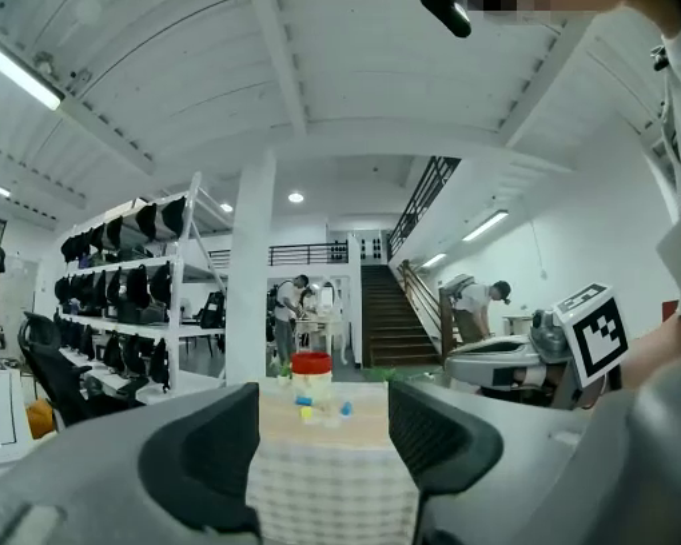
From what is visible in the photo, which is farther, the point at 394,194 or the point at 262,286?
the point at 394,194

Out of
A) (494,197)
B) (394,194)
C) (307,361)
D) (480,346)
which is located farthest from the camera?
(394,194)

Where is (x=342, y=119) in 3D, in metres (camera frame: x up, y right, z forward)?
(1.440, 0.042, 1.662)

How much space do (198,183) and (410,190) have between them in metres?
7.749

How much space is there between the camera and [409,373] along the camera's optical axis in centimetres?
265.2

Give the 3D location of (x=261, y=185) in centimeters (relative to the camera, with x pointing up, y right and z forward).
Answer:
(73.7, -64.6, 153.1)

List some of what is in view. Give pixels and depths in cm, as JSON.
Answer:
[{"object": "container", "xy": [311, 374], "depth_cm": 77.2}, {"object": "blocks", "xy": [306, 412], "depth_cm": 62.2}]

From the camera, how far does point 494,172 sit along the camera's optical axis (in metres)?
2.247

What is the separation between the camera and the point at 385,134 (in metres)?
1.631

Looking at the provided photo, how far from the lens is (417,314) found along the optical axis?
445.4 centimetres

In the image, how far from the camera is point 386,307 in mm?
4750

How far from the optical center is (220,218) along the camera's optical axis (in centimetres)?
137.7

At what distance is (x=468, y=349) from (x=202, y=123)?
8.024 feet

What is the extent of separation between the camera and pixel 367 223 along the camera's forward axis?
8.279 meters

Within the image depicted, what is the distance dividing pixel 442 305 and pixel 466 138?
2444 mm

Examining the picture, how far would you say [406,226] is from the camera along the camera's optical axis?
6.038m

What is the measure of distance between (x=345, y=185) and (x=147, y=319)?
7.411m

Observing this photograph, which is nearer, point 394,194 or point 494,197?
point 494,197
